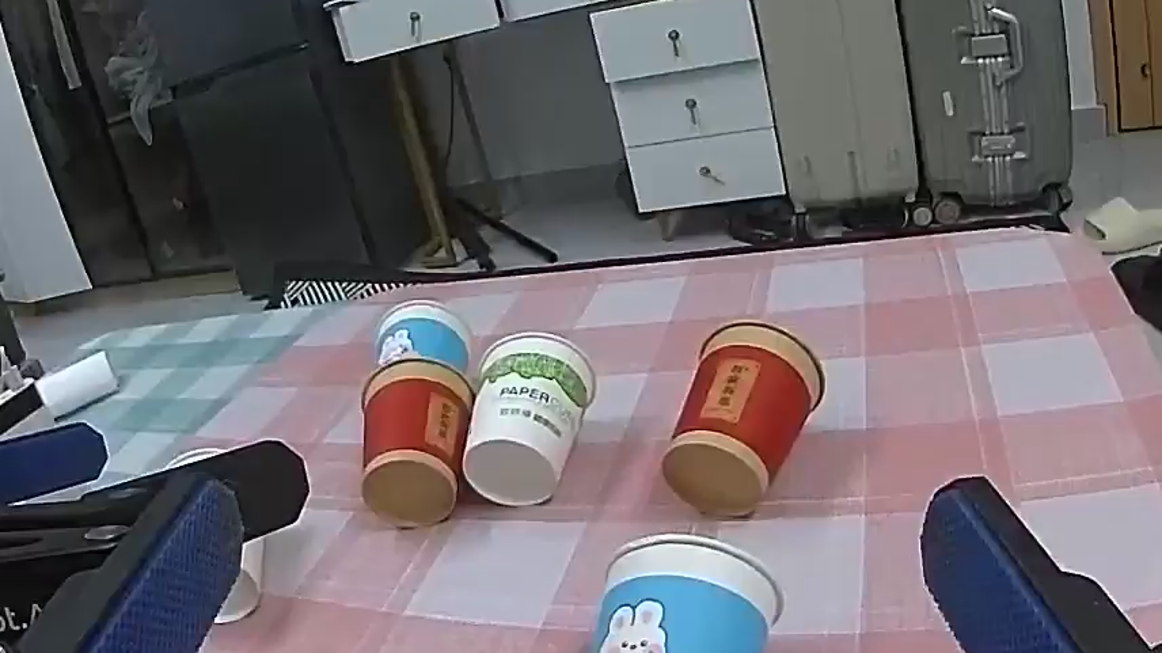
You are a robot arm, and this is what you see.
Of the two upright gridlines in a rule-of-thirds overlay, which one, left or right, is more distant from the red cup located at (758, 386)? left
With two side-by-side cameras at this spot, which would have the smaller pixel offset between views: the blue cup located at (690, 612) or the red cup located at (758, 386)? the red cup
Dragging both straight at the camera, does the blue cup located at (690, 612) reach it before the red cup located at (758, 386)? yes
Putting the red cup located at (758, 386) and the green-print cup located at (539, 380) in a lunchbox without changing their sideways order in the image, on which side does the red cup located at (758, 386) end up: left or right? right
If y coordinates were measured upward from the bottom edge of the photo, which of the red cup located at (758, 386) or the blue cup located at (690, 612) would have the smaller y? the blue cup
